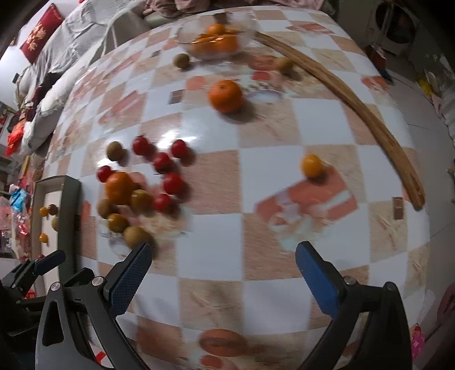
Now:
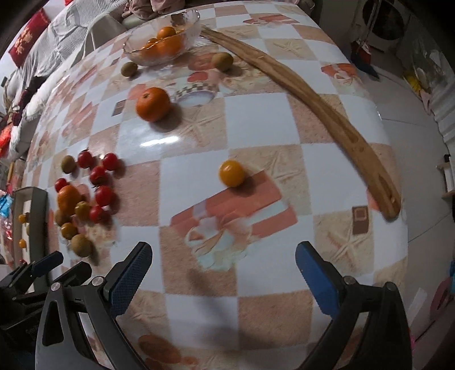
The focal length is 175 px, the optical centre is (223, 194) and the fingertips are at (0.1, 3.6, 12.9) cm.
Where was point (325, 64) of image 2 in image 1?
[363, 76]
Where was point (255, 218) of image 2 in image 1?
[329, 204]
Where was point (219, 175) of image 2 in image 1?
[301, 166]
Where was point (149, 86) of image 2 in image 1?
[209, 79]
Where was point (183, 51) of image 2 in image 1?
[239, 49]
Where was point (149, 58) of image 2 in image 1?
[208, 51]
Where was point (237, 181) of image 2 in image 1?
[316, 172]
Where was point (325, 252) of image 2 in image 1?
[376, 233]
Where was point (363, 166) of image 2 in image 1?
[400, 165]
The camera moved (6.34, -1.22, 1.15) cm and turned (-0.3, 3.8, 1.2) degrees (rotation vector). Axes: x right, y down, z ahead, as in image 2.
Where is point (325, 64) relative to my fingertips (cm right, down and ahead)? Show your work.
Match in image 1: (363, 76)
Lens distortion: too large to triangulate
Depth ≈ 15.2 cm
Right of the camera ≈ 13.4 cm
Down from the camera ≈ -17.0 cm
From the fingertips = (right, down, depth) - fingertips = (13.4, -17.0, 15.2) - (0.1, 3.6, 12.9) = (13.3, -20.6, 2.3) cm
Between the fingers? no
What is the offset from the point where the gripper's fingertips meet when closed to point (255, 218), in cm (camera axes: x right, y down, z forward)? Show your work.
Match in image 1: (329, 204)
Lens distortion: too large to triangulate
Depth ≈ 13.7 cm
Right of the camera = (x - centre x) * depth / focal length = (255 - 223) * 13.7 / 175 = 2.5 cm
Down from the camera = (y - centre y) * depth / focal length = (218 - 194) * 13.7 / 175 = 1.9 cm
From the fingertips = (right, down, depth) - fingertips = (2.5, 1.9, 13.7) - (0.1, 3.6, 12.9) = (2.4, -1.7, 0.8) cm
Between the fingers? maybe
